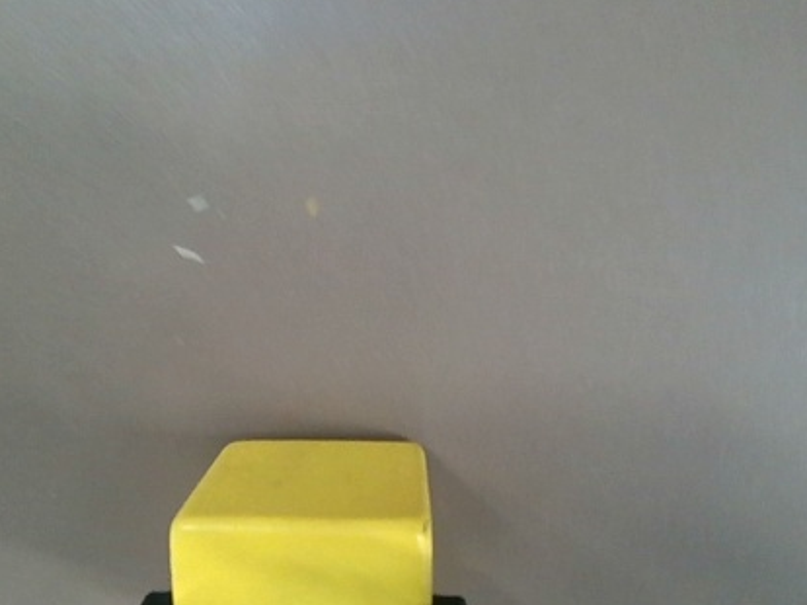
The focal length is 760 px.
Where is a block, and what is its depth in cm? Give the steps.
Position in the image: (308, 596)
Opposite edges: (172, 595), (431, 595)
Size in pixels = 431 - 172 = 259 px
Physical size ~ 4.9 cm
Distance = focal length * physical size / size in pixels = 760 * 4.9 / 259 = 14.4 cm
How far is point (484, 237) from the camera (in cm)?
17.8
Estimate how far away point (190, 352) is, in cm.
18.7
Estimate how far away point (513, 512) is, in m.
0.191
